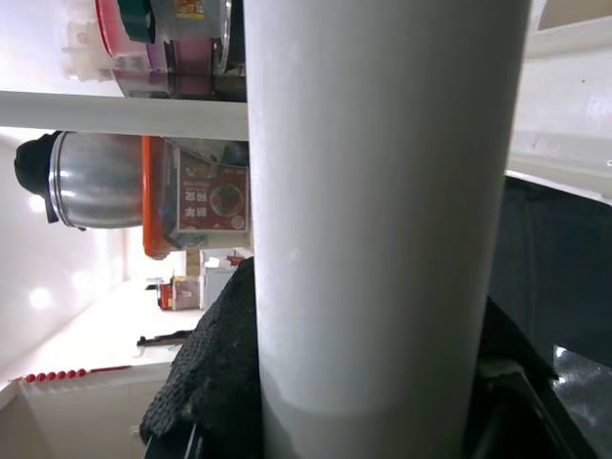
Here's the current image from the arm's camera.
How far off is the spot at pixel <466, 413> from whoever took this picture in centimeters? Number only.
6
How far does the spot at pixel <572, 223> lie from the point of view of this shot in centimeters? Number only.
16
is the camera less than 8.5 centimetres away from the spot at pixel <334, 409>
Yes
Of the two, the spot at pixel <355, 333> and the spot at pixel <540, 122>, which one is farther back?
spot at pixel <540, 122>
